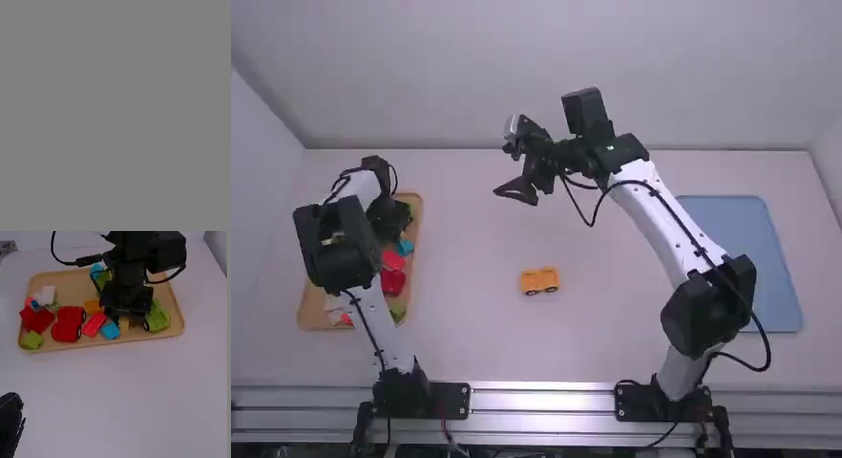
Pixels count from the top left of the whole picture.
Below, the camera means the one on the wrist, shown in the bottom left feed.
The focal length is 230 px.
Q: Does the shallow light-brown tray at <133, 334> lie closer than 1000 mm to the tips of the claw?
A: Yes.
